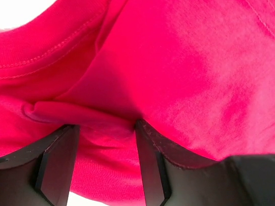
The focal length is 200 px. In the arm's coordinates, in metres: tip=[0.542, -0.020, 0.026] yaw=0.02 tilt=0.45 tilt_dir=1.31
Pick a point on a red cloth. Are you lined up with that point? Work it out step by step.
Red cloth: at (178, 51)
Spot straight below the gripper: (106, 121)
Offset right in the picture ≈ 0.049 m
Offset up in the picture ≈ 0.051 m
Picture right, in the arm's axes = (cos(yaw), sin(yaw)) = (cos(0.02), sin(0.02)) = (1.000, 0.020)
Picture up, in the arm's axes = (-sin(yaw), cos(yaw)) = (-0.020, 1.000)
Move = offset right * picture right + offset up * picture up = 0.049 * (1.000, 0.020) + 0.051 * (-0.020, 1.000) = (0.048, 0.052) m
Target = tip + move = (0.542, -0.020) + (0.048, 0.052) = (0.590, 0.032) m
Distance to move = sqrt(0.048^2 + 0.052^2) = 0.071 m
Lined up (within 0.02 m)? 0.071 >= 0.02, so no
